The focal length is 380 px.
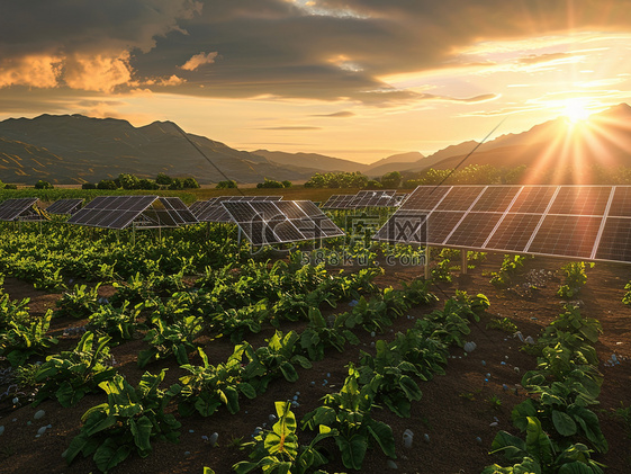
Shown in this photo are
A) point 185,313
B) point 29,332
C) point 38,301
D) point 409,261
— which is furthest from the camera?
point 409,261

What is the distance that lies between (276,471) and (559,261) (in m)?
17.2

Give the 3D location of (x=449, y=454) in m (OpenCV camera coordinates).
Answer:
(1.77, 2.86, 4.95)

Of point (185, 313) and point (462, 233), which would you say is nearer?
point (185, 313)

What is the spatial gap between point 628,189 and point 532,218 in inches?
137

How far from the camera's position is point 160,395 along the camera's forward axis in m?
5.46

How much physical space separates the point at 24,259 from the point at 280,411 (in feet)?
53.6

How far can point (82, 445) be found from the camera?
491 centimetres

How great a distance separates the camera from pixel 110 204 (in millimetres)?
30720

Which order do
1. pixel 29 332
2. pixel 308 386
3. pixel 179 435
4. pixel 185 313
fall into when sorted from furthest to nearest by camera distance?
pixel 185 313
pixel 29 332
pixel 308 386
pixel 179 435

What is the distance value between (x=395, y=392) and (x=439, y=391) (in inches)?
37.1

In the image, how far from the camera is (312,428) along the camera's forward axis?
502cm

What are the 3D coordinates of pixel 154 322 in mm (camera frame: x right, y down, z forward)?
(-3701, 1983, 9113)

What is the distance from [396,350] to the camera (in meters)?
6.83

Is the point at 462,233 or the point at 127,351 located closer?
the point at 127,351

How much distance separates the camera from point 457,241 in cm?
1336

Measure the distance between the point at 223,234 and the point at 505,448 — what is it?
83.4 feet

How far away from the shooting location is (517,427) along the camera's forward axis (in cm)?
495

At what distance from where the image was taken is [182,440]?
5.39m

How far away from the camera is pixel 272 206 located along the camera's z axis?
22.7 meters

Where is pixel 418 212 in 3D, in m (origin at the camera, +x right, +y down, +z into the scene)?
(4.59, -1.08, 16.67)

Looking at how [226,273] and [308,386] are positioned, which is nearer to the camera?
[308,386]

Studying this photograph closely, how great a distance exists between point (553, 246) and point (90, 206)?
3322 cm
